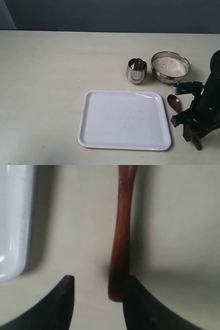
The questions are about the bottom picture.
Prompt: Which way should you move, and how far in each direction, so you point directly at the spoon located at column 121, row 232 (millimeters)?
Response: right 14 millimetres, then up 36 millimetres

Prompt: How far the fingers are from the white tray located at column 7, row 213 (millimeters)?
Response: around 80 millimetres

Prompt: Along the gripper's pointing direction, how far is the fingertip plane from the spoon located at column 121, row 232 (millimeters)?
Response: around 8 millimetres

